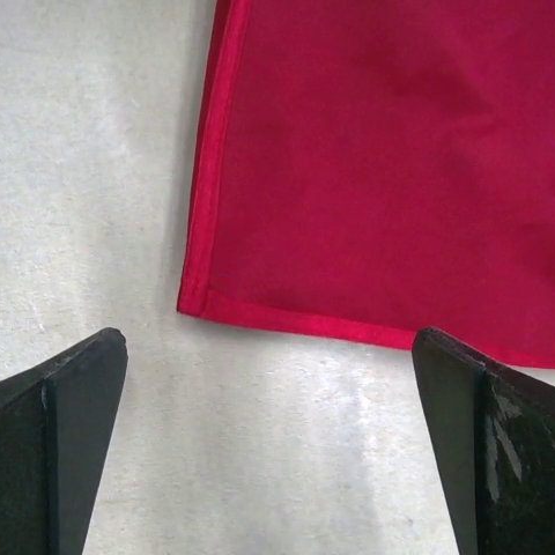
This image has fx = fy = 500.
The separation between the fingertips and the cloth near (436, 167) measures 12.0 centimeters.
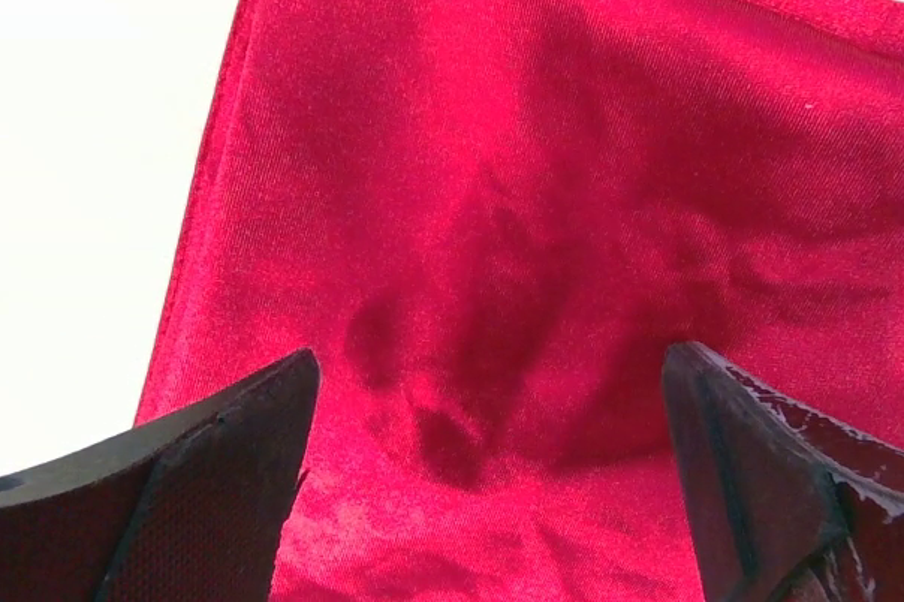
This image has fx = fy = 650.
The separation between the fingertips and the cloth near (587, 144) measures 5.3 centimeters.
